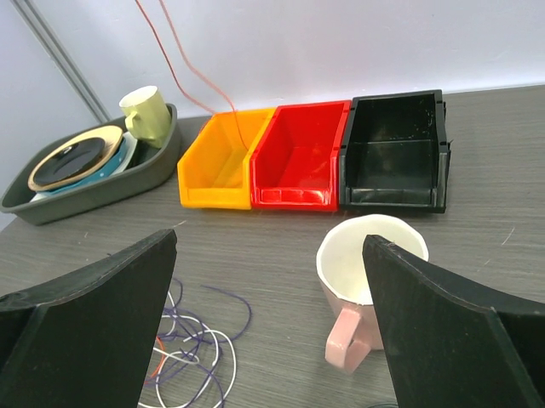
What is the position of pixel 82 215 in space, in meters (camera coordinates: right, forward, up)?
(-0.359, 0.620, -0.022)

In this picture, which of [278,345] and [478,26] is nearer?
[278,345]

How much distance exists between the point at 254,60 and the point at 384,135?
0.33m

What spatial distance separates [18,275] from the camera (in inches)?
21.40

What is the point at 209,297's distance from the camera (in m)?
0.41

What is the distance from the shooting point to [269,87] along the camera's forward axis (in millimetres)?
722

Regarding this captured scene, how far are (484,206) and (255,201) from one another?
281 millimetres

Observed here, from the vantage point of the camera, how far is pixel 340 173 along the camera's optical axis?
407 mm

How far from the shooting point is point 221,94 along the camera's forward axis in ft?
2.54

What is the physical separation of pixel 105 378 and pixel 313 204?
1.153ft

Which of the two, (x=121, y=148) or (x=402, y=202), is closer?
(x=402, y=202)

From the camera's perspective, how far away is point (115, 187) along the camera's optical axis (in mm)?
584

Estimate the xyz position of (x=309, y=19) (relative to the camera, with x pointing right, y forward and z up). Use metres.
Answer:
(0.064, 0.594, 0.332)

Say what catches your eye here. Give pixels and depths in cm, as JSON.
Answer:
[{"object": "pink-handled mug", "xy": [341, 263], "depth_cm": 28.5}, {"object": "orange bin", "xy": [217, 166], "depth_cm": 58.1}]

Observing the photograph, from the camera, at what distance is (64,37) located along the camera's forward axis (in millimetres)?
795

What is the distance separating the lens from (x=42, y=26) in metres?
0.77

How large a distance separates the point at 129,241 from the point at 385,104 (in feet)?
1.45

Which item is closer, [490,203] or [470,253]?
[470,253]
